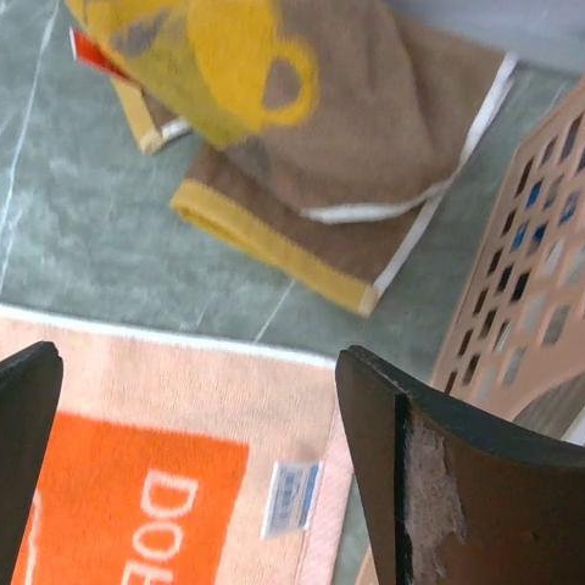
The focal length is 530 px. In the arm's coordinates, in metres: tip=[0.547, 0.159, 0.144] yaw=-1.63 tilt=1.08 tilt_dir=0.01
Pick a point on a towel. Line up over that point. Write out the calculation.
Towel: at (339, 100)
Spot straight below the gripper: (239, 376)
Gap right in the picture: about 0.050 m
Gap up in the picture: about 0.116 m
Picture right, in the arm's axes = (cos(yaw), sin(yaw)) = (cos(-1.63), sin(-1.63)) = (-0.059, -0.998)
Picture up, in the arm's axes = (-sin(yaw), cos(yaw)) = (0.998, -0.059)
Move = gap right * picture right + gap up * picture up = 0.050 * (-0.059, -0.998) + 0.116 * (0.998, -0.059) = (0.113, -0.057) m
Goal = tip + move = (0.547, 0.159) + (0.113, -0.057) = (0.660, 0.102) m
Length of the move = sqrt(0.113^2 + (-0.057)^2) = 0.127 m
Already lined up (within 0.02 m)? 0.127 >= 0.02, so no
